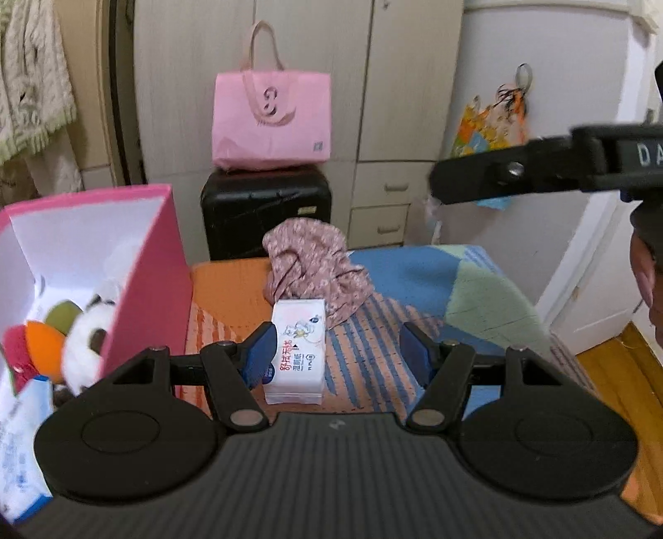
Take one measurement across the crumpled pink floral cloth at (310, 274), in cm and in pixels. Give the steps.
Real size ≈ 10.0 cm
Edge pixels: (278, 225), (341, 322)
Size in pixels = √((341 - 278)² + (322 - 225)²) = 116 px
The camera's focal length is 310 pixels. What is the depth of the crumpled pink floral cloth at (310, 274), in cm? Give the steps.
Distance = focal length × real size / size in pixels = 310 × 10.0 / 116 = 26.7 cm
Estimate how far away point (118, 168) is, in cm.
89.3
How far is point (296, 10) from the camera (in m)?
0.667
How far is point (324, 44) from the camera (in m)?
0.755
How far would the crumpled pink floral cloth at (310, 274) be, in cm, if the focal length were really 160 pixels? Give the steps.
Distance = focal length × real size / size in pixels = 160 × 10.0 / 116 = 13.8 cm
